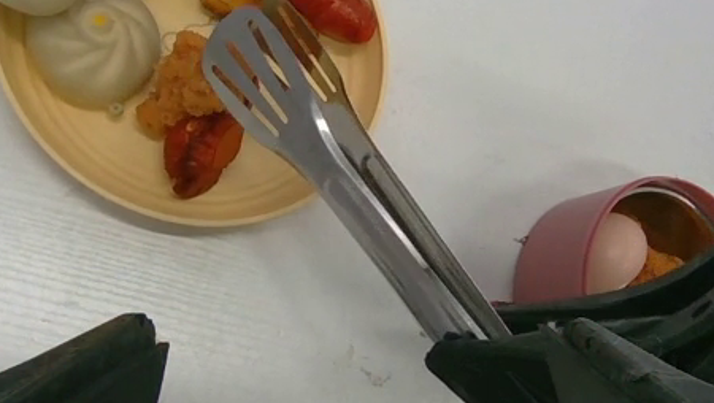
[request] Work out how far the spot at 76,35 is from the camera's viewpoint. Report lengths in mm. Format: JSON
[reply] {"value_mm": 320}
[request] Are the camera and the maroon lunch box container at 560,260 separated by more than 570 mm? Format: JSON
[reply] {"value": false}
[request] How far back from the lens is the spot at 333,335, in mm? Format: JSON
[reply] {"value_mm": 380}
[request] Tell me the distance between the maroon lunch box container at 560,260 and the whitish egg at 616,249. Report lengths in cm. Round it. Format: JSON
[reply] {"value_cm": 5}
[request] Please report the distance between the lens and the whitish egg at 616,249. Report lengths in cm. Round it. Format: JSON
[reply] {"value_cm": 41}
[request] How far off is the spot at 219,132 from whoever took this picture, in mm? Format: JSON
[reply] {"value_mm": 339}
